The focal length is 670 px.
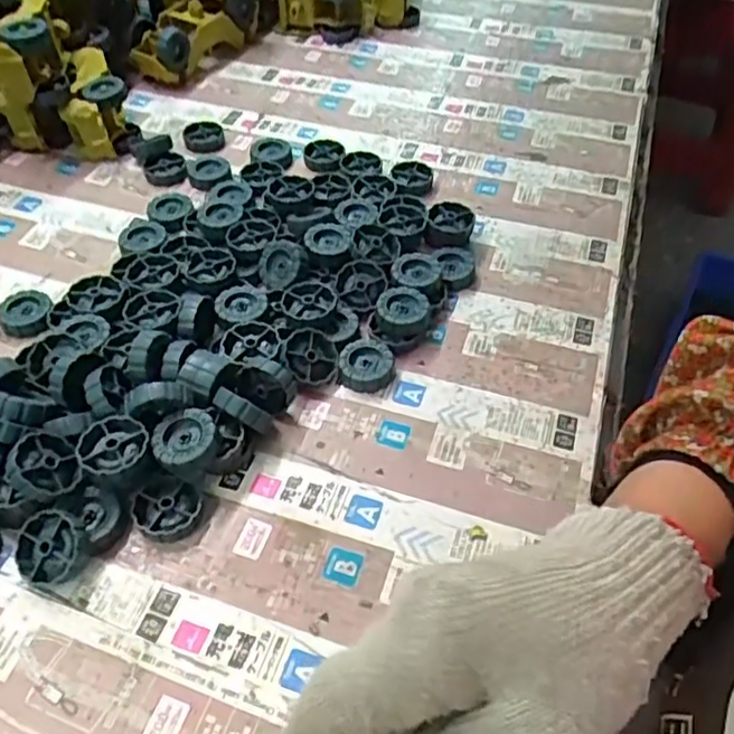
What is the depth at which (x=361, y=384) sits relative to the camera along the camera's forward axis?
455 mm

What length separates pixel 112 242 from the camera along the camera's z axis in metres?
0.554

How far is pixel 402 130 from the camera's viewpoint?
0.647 meters

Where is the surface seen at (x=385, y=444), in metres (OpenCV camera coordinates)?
(0.012, 0.050, 0.433)

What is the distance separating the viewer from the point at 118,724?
32.7cm

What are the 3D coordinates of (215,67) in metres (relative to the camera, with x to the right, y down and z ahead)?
(-0.172, -0.339, 0.759)

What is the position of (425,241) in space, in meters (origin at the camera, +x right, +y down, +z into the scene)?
(0.047, -0.100, 0.534)

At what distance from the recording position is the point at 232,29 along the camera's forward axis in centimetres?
73.9

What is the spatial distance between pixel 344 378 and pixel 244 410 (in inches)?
3.15

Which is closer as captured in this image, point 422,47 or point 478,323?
point 478,323

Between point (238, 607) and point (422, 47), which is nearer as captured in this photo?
point (238, 607)

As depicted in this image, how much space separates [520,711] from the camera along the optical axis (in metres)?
0.221

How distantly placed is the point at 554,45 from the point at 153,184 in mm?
414

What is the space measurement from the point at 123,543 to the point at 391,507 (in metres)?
0.157

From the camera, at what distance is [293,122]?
66.8cm

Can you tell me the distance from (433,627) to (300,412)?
0.240 m

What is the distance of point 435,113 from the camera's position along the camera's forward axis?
0.655 metres

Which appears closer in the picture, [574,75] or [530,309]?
[530,309]

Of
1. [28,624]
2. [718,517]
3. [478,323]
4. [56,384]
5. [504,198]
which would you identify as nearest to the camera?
[718,517]

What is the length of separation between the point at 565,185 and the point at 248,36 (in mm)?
417

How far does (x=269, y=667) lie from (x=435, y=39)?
66.1 cm

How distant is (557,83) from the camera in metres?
0.660

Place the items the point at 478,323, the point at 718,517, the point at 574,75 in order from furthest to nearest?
the point at 574,75
the point at 478,323
the point at 718,517
